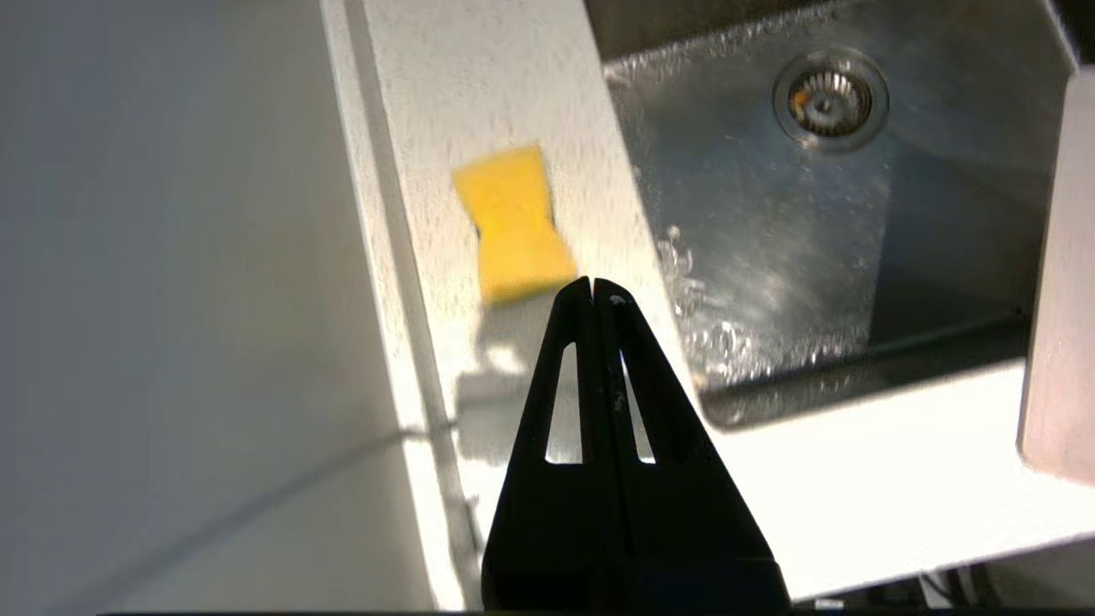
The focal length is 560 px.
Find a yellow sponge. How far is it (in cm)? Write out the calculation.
Location: (526, 263)
Edges: (496, 155), (531, 294)
Apparent span = √((531 − 496)² + (294 − 155)²) = 143 px
Real span ≈ 9.5 cm
Distance from the camera = focal length × real span ÷ apparent span = 560 × 9.5 ÷ 143 = 37.2 cm
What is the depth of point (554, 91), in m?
0.38
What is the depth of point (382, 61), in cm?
40.6
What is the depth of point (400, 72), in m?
0.40
